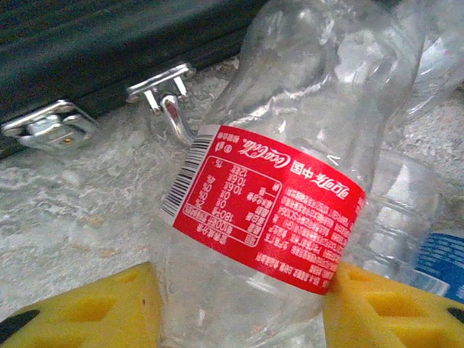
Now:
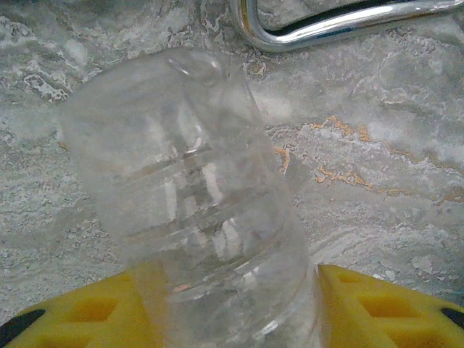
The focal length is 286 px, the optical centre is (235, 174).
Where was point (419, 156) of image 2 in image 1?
hidden
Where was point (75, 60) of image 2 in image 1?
[71, 184]
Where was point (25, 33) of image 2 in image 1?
[32, 174]
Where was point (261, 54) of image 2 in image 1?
hidden
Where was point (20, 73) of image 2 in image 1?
[33, 203]
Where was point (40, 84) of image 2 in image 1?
[50, 206]
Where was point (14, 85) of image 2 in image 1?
[31, 212]
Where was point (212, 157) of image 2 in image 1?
hidden
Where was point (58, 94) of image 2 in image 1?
[63, 210]
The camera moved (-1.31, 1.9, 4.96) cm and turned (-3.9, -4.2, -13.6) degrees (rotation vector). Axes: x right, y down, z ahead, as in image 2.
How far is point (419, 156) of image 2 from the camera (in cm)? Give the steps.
Same point in image 1: hidden, so can't triangulate
Depth ≈ 12.2 cm
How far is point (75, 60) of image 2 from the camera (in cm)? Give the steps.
Same point in image 1: (71, 184)
Lens distortion: small
With the camera's turn undone = (71, 184) rotated by (3.9, 4.2, 13.6) degrees = (101, 130)
Shift in y = 130 − 60 = 70 px
Pixels from centre = 130 − 174 = -44 px
Depth = (focal length × move down − pixels from centre × move ahead) ÷ shift = (286 × 1.9 − (-44) × 4.96) ÷ 70 = (543.4 − (-218.24)) ÷ 70 = 761.64 ÷ 70 = 10.9 cm
